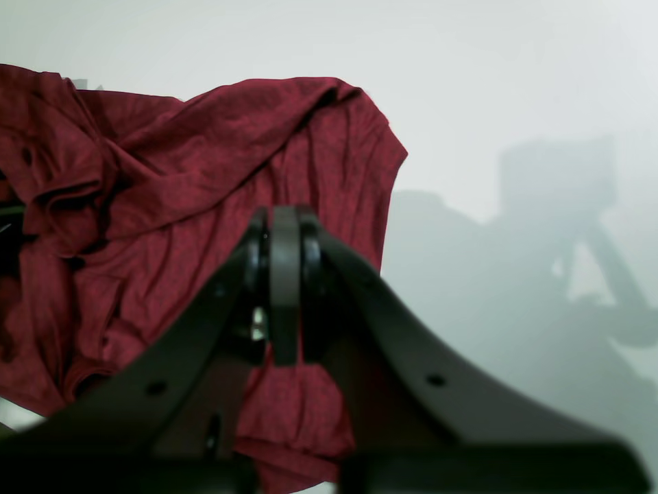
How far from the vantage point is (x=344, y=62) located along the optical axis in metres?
0.22

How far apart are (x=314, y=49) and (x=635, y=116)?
16.6 centimetres

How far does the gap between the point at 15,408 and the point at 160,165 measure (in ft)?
0.72

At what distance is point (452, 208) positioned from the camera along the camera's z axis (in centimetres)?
20.4

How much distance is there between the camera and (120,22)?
9.84 inches

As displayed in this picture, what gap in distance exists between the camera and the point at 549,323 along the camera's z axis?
0.19 metres

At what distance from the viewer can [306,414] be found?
8.32 inches

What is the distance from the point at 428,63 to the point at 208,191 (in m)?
0.14

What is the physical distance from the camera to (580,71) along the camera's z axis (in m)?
0.20

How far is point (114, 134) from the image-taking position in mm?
239

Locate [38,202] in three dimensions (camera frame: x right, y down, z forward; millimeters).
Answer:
(-196, -30, 234)

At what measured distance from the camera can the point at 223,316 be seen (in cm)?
7.3

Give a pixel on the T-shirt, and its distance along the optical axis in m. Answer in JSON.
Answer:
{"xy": [182, 179], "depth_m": 0.228}

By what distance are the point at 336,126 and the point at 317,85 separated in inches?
0.99

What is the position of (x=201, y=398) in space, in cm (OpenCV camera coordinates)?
(-2.1, 2.5, 6.0)
